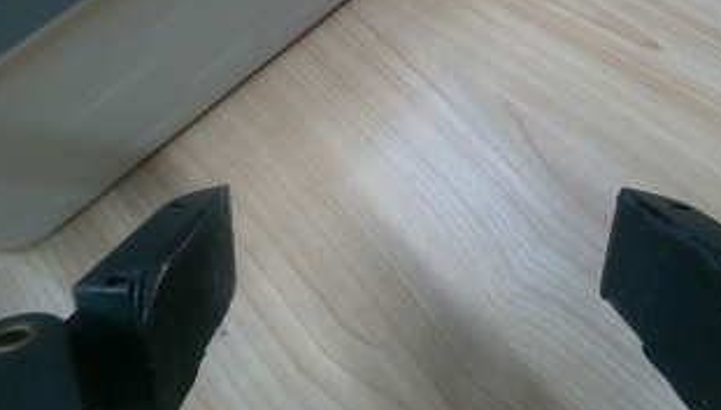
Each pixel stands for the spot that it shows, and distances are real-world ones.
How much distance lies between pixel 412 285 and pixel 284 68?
0.110 metres

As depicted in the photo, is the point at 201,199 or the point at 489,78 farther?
the point at 489,78

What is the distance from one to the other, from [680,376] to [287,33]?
18.4 cm

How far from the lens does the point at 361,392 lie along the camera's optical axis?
15.3 centimetres

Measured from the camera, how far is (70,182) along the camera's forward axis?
186 mm

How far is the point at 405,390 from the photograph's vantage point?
0.497 feet

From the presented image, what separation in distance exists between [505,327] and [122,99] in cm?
14.9

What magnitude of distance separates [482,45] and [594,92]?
0.047m

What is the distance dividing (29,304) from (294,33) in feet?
0.480

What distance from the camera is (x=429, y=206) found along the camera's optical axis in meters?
0.176

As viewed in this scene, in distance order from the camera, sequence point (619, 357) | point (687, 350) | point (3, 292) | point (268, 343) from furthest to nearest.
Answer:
1. point (3, 292)
2. point (268, 343)
3. point (619, 357)
4. point (687, 350)

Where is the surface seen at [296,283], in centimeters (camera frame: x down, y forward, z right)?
(2.6, 17.2, -2.2)

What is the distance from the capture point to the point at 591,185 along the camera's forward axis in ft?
0.553

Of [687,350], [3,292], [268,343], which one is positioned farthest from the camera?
[3,292]

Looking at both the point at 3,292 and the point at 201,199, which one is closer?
the point at 201,199

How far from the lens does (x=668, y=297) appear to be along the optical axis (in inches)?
3.10

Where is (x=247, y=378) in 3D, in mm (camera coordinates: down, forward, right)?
(55, 161, -36)

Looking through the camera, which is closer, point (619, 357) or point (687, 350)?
point (687, 350)

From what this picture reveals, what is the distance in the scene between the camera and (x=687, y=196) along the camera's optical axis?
16.1 centimetres

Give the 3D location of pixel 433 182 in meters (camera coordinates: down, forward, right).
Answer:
(-0.008, 0.180, 0.026)

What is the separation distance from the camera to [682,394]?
77 mm

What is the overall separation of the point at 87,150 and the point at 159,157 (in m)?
0.030

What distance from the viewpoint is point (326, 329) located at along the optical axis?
0.537 ft
